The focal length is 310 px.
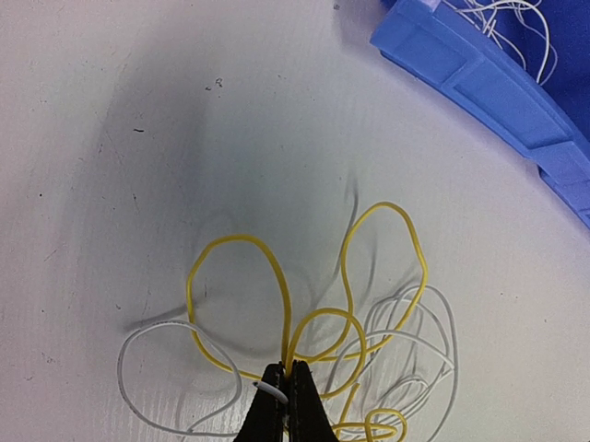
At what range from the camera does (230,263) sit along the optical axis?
4.83 inches

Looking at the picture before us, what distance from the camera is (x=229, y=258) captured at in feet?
0.403

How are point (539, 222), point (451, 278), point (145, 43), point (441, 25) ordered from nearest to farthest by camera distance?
point (441, 25), point (145, 43), point (451, 278), point (539, 222)

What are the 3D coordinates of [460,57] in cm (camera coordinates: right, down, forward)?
(7.4, -6.7, 10.7)

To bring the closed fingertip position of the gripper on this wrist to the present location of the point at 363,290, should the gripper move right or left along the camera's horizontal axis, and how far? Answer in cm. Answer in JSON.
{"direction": "right", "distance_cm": 3.5}

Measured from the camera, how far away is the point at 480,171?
16.2cm

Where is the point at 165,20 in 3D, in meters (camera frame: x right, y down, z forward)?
(-0.058, -0.095, 0.124)

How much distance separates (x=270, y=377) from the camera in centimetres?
8.2

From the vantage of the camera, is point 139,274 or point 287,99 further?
point 287,99

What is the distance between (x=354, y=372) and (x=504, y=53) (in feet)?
0.526

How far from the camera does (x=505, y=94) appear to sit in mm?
114

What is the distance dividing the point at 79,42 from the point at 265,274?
5.57 inches

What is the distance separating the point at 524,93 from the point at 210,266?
15.8 cm

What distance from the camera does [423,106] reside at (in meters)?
0.155

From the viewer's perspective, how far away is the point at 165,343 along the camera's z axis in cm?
11.3

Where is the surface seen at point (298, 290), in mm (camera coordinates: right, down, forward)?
(5, 31, 128)

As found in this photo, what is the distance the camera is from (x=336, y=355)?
12.9 cm

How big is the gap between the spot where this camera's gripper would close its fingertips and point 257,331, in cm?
3.2

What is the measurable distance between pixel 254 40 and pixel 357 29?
59 millimetres

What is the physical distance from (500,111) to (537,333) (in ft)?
0.546

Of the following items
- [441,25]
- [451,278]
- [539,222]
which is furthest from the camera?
[539,222]

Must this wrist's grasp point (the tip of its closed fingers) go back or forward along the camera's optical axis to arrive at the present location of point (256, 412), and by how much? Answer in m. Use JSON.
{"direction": "back", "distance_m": 0.028}

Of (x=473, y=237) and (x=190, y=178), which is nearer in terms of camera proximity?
(x=190, y=178)

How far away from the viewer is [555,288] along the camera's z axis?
178 mm

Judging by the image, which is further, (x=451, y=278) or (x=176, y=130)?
(x=451, y=278)

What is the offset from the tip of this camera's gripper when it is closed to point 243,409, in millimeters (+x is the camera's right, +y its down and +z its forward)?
(-18, 31, 24)

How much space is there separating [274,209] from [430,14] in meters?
0.101
